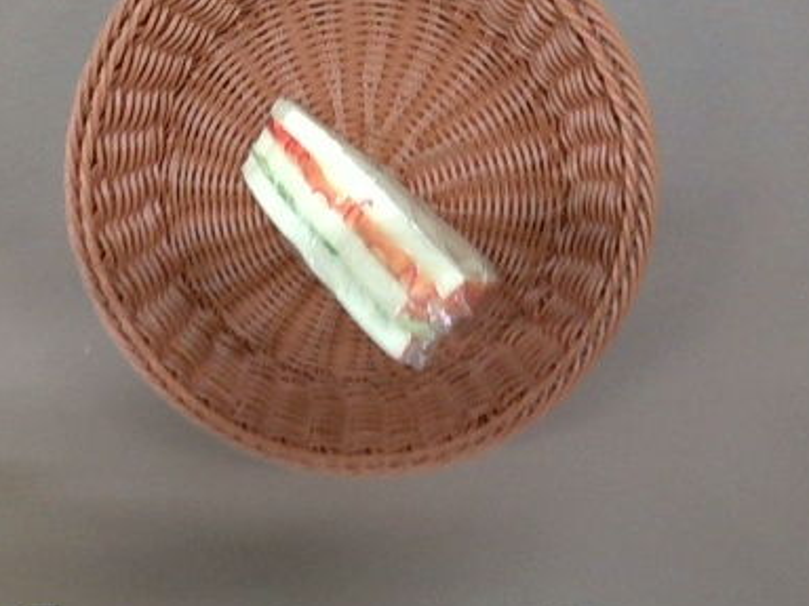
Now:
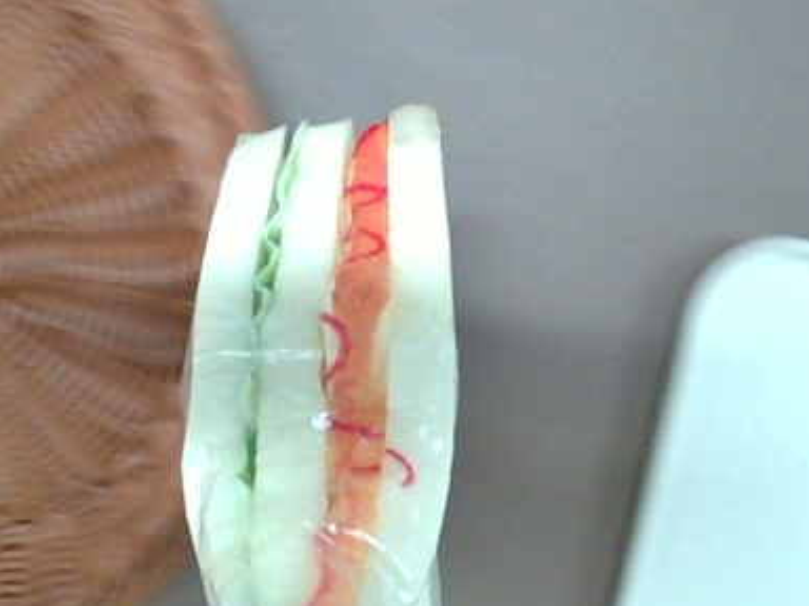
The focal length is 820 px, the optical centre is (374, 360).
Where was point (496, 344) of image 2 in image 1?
[768, 140]
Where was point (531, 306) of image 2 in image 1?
[790, 105]
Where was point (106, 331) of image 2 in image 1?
[500, 207]
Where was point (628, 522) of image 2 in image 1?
out of view
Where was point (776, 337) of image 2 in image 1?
out of view
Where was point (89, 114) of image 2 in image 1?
[464, 60]
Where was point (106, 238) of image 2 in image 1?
[490, 143]
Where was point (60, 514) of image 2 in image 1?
[491, 343]
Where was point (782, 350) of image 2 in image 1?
out of view
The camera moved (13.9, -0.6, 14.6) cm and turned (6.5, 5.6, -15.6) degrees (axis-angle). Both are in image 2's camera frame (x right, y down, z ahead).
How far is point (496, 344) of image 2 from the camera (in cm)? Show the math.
Match in image 1: (768, 140)
Lens distortion: small
With the camera's turn undone = (768, 140) rotated by (-6.5, -5.6, 15.6) degrees = (698, 339)
Disparity in x = 698 - 496 = 202 px
Pixels from centre = 698 - 374 = 324 px
Depth = (focal length * move right - pixels from centre * move ahead) / disparity = (820 * 13.9 - 324 * 14.6) / 202 = (11398 - 4730.4) / 202 = 6667.6 / 202 = 33.0 cm
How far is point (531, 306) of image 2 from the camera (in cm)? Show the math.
Match in image 1: (790, 105)
Lens distortion: small
With the camera's turn undone = (790, 105) rotated by (-6.5, -5.6, 15.6) degrees = (724, 314)
Disparity in x = 724 - 531 = 193 px
Pixels from centre = 724 - 374 = 350 px
Depth = (focal length * move right - pixels from centre * move ahead) / disparity = (820 * 13.9 - 350 * 14.6) / 193 = (11398 - 5110) / 193 = 6288 / 193 = 32.6 cm
